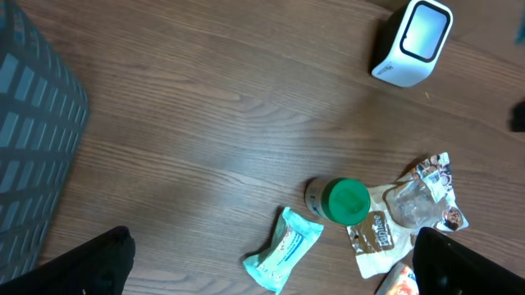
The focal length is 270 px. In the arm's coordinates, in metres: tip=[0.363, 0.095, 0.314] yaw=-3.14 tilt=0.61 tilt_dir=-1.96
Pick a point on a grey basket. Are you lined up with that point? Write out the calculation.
Grey basket: at (33, 156)
Where the gripper would land if lowered straight down: (208, 190)
Error right in the image ≈ -0.174 m
Error up in the image ≈ 0.040 m
Image right, in the arm's axes = (cos(yaw), sin(yaw)) = (cos(-3.14), sin(-3.14)) = (-1.000, -0.002)
Image up, in the arm's axes = (-sin(yaw), cos(yaw)) = (0.002, -1.000)
Move = error right * image right + error up * image up = -0.174 * (-1.000, -0.002) + 0.040 * (0.002, -1.000) = (0.174, -0.040) m
Goal = tip + move = (0.363, 0.095) + (0.174, -0.040) = (0.537, 0.055) m
Distance to move = sqrt(0.174^2 + (-0.040)^2) = 0.179 m
Lined up (within 0.02 m)? 0.179 >= 0.02, so no
